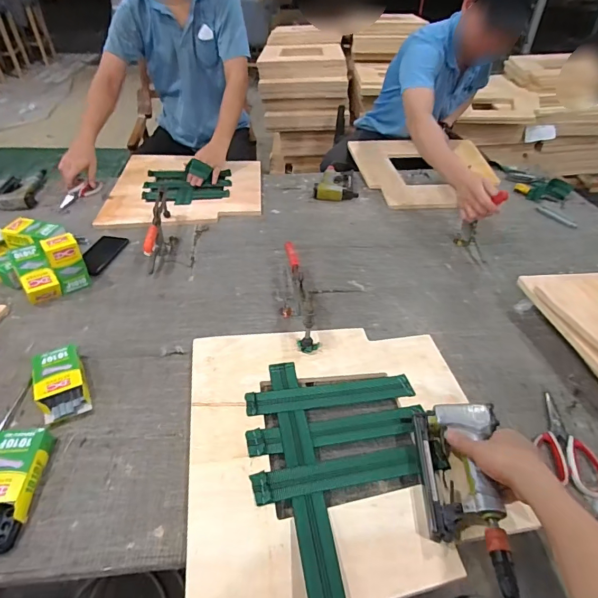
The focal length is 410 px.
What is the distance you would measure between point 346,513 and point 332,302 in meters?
0.447

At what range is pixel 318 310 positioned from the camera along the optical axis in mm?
884

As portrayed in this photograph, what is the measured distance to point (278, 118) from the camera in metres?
2.072

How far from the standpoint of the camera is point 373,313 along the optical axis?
0.881 m

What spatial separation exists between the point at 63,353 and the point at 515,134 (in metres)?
2.448

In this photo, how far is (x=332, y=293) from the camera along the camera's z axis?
0.953 metres

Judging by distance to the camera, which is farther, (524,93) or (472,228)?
(524,93)

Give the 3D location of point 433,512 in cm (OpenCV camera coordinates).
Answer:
(17.9, 28.4, 54.5)

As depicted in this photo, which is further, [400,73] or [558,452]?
[400,73]

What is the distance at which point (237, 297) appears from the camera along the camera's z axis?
942mm

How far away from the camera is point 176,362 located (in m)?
0.784

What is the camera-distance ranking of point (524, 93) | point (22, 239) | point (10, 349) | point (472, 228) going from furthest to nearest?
point (524, 93)
point (472, 228)
point (22, 239)
point (10, 349)

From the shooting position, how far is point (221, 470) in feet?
1.990

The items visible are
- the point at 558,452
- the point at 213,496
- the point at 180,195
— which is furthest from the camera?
the point at 180,195

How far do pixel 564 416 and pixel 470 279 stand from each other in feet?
1.290

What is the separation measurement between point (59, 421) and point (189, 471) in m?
0.253

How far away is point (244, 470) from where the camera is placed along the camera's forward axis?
60.7 centimetres

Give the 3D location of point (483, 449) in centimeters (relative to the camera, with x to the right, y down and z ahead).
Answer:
(24.3, 19.9, 54.1)

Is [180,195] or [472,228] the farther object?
[180,195]

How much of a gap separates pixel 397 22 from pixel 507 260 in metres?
1.990

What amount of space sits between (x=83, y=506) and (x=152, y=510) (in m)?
0.097

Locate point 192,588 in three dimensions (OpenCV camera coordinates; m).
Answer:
(-0.129, 0.348, 0.493)

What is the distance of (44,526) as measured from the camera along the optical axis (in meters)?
0.558
